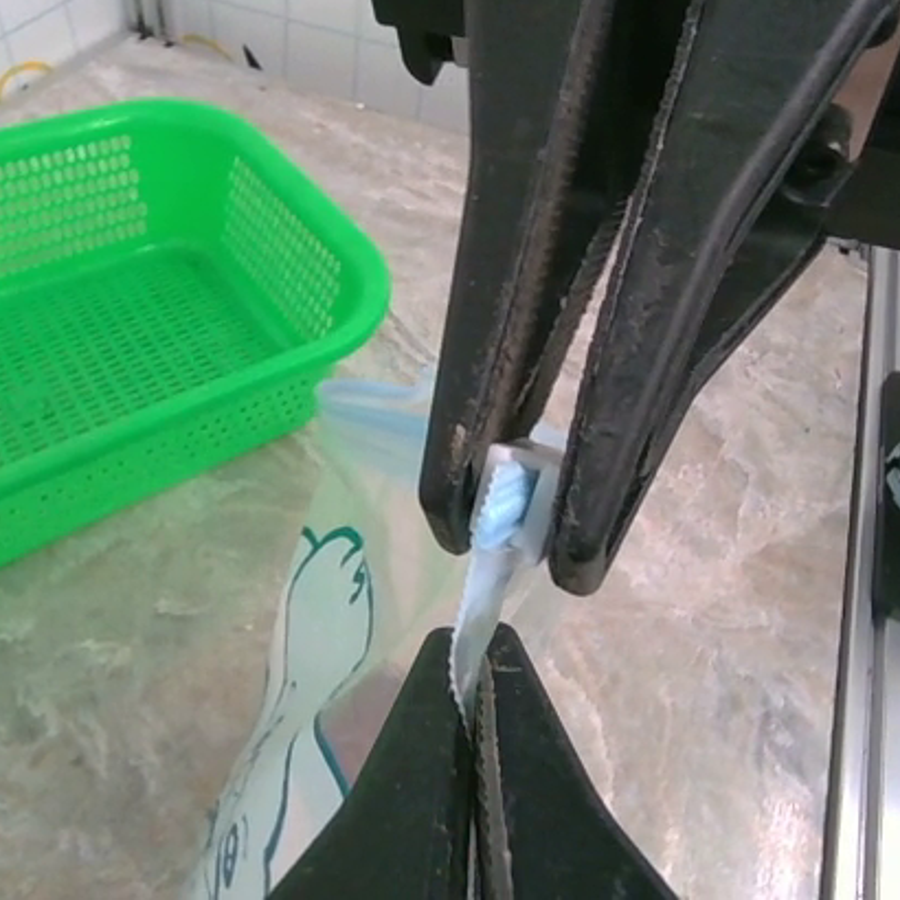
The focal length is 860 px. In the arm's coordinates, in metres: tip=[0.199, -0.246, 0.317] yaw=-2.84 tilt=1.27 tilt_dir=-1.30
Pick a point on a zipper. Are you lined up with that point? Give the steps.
Zipper: pixel (510, 499)
Spot straight below the gripper: (472, 673)
Error right in the image ≈ 0.001 m
Error up in the image ≈ 0.005 m
Image right, in the arm's axes = (cos(yaw), sin(yaw)) = (cos(-2.84), sin(-2.84)) = (-0.955, -0.297)
Image up, in the arm's axes = (-sin(yaw), cos(yaw)) = (0.297, -0.955)
Move = error right × image right + error up × image up = 0.001 × (-0.955, -0.297) + 0.005 × (0.297, -0.955) = (0.001, -0.005) m
Goal = tip + move = (0.199, -0.246) + (0.001, -0.005) = (0.200, -0.251) m
Length of the move = √(0.001² + (-0.005)²) = 0.005 m
Lined up (within 0.02 m)? 0.005 < 0.02, so yes
